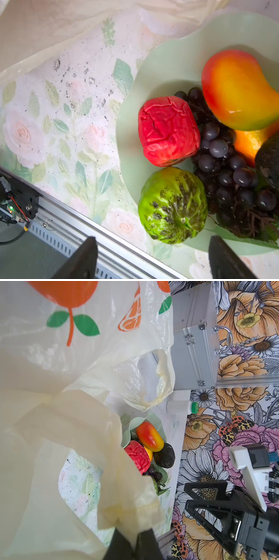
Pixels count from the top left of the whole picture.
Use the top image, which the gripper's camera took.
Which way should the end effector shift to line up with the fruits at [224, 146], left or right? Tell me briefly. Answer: The fruits at [224, 146] are positioned to the gripper's right.
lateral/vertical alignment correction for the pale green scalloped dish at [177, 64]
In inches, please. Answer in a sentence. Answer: Relative to where the gripper currently aims, the pale green scalloped dish at [177, 64] lies 1.1 inches to the right and 3.3 inches up.
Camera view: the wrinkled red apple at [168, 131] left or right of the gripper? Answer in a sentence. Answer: From the hand's current position, the wrinkled red apple at [168, 131] is to the right.
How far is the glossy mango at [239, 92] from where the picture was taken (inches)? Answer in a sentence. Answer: The glossy mango at [239, 92] is at a depth of 5.2 inches.
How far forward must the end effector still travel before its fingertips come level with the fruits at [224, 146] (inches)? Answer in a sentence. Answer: The axial distance from the jaws to the fruits at [224, 146] is 3.5 inches.
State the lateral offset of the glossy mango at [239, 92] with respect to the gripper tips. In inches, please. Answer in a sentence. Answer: To line the gripper up with the glossy mango at [239, 92], it needs to move 2.8 inches to the right.
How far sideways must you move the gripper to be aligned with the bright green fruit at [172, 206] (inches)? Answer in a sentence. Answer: The TCP must translate sideways to align with the bright green fruit at [172, 206], by 0.7 inches to the right.
